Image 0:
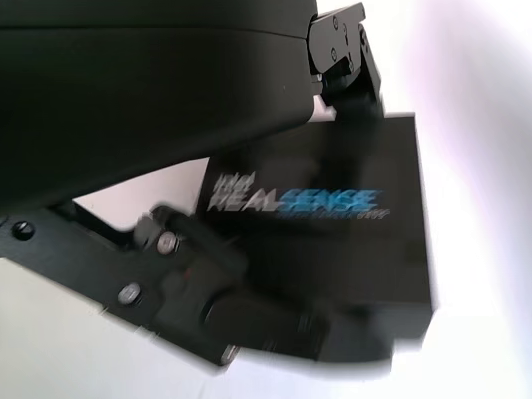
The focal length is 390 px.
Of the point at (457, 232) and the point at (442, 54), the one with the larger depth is the point at (442, 54).
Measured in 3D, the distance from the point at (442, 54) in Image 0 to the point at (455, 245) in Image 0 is 13.1 centimetres.
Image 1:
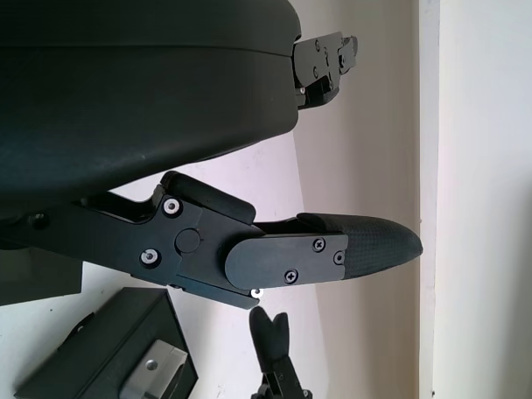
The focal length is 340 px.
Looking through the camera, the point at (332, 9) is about 50.9 centimetres away.
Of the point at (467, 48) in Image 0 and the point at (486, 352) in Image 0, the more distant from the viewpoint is the point at (467, 48) in Image 0.
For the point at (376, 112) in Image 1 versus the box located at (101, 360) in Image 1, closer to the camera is the box located at (101, 360) in Image 1.
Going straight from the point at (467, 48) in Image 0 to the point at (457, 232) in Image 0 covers 12.8 centimetres.
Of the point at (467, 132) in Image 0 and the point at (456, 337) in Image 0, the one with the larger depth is the point at (467, 132) in Image 0.
